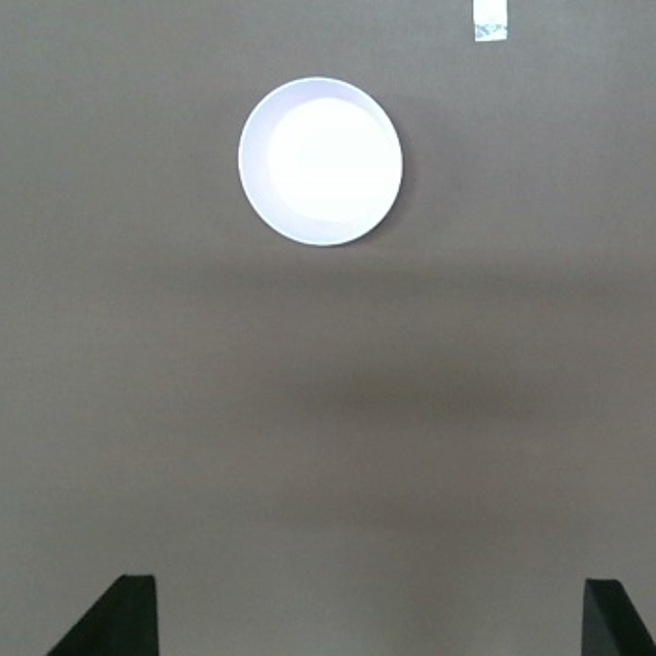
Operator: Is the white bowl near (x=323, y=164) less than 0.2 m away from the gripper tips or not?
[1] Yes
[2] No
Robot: 2
